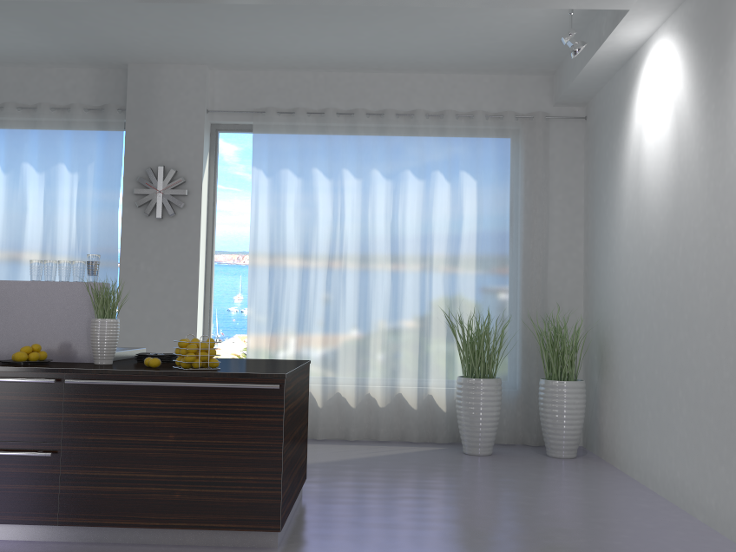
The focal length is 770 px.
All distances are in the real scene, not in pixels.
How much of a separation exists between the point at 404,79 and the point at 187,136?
2.14 m

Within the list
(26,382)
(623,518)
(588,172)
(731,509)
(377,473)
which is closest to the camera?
(26,382)

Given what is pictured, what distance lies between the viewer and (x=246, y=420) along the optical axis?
12.3 ft

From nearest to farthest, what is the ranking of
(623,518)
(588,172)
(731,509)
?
(731,509) → (623,518) → (588,172)

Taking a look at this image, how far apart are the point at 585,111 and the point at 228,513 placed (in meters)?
5.25

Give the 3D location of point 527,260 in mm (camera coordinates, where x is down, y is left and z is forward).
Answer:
(-142, -1491, 7205)

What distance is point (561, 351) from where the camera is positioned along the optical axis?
21.9 ft

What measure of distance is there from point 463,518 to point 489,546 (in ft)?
1.78

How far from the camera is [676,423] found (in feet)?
16.1

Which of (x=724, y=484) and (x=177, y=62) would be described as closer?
(x=724, y=484)

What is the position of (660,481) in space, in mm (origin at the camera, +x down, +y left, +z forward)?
(1375, -1956, 5161)

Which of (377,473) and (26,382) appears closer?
(26,382)

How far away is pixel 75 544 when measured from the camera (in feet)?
12.3

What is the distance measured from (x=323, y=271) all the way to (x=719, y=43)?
3930 mm

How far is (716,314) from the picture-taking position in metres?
4.34

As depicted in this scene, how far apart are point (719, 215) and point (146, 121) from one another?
16.9 feet

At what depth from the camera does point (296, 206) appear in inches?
285

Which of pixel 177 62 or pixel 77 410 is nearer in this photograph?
pixel 77 410

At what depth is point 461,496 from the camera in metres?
5.00

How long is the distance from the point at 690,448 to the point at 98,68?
20.2ft

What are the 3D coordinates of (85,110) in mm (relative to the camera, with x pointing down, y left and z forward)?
(-1598, 2731, 7433)

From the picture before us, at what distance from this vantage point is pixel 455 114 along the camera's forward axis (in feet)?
23.8

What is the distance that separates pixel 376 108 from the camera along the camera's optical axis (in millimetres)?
7381
